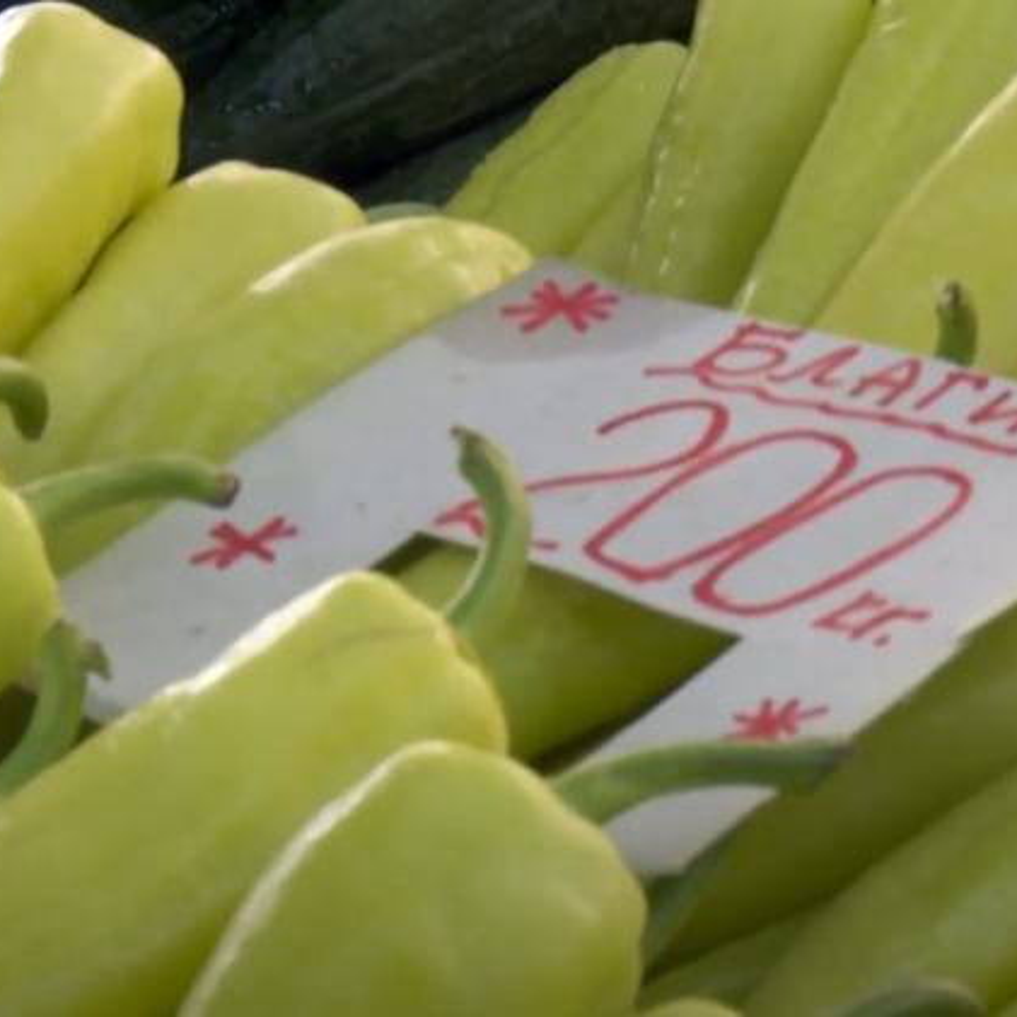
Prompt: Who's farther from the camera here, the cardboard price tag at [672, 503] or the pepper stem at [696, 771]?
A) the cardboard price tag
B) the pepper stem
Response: A

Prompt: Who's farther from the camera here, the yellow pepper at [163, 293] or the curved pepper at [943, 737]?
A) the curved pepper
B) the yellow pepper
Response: B

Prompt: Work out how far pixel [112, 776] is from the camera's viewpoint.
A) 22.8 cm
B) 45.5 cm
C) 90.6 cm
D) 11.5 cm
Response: B

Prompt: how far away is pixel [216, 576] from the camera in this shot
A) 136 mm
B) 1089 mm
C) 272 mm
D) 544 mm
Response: D

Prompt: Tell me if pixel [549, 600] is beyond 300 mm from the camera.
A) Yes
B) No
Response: A

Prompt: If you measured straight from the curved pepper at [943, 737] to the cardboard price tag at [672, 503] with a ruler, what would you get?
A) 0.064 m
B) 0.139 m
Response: A

